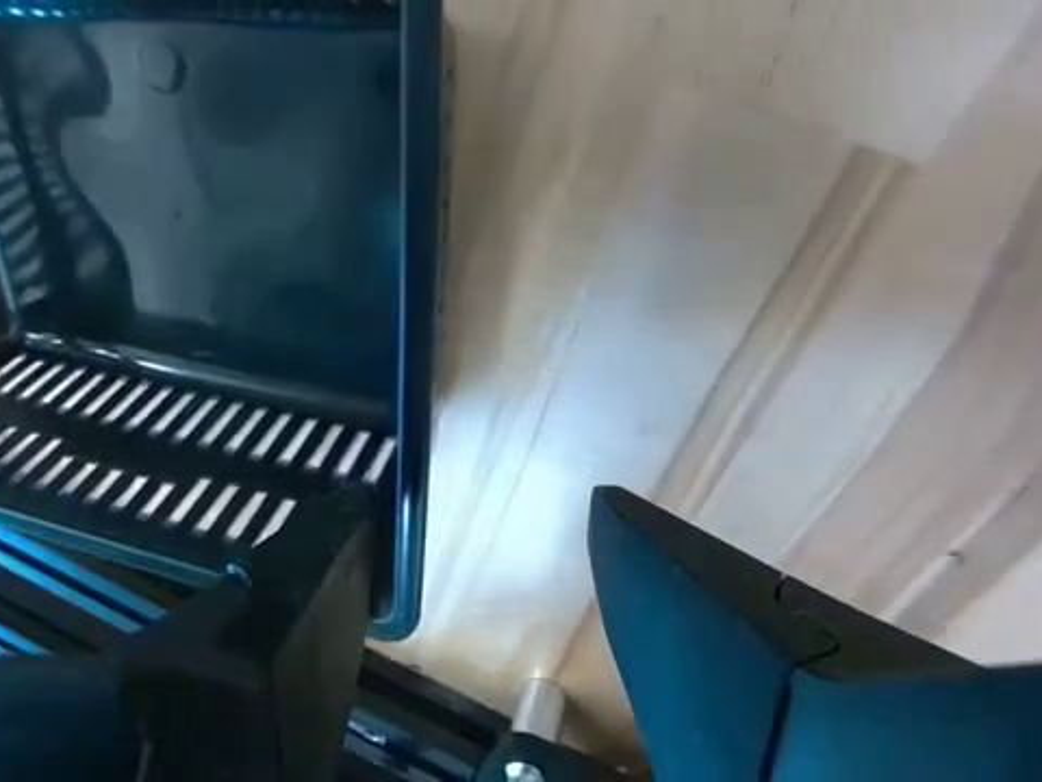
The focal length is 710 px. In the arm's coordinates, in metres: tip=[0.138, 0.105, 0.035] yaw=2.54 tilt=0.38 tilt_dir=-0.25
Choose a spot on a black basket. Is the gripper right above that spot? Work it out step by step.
Black basket: pixel (166, 218)
Spot straight below the gripper: (562, 379)
Error right in the picture ≈ -0.097 m
Error up in the picture ≈ 0.029 m
Picture right, in the arm's axes = (cos(yaw), sin(yaw)) = (cos(2.54), sin(2.54)) = (-0.824, 0.566)
Picture up, in the arm's axes = (-sin(yaw), cos(yaw)) = (-0.566, -0.824)
Move = error right × picture right + error up × picture up = -0.097 × (-0.824, 0.566) + 0.029 × (-0.566, -0.824) = (0.064, -0.079) m
Goal = tip + move = (0.138, 0.105) + (0.064, -0.079) = (0.202, 0.026) m
Distance to move = √(0.064² + (-0.079)²) = 0.102 m
Lined up (within 0.02 m)? 0.102 ≥ 0.02, so no
